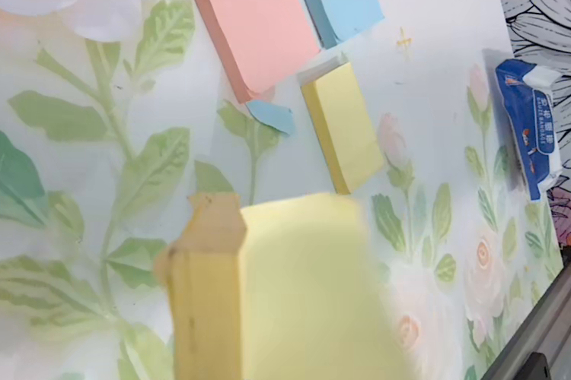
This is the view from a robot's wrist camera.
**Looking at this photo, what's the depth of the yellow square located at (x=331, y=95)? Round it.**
36 centimetres

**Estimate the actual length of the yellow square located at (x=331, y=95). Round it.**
8 centimetres

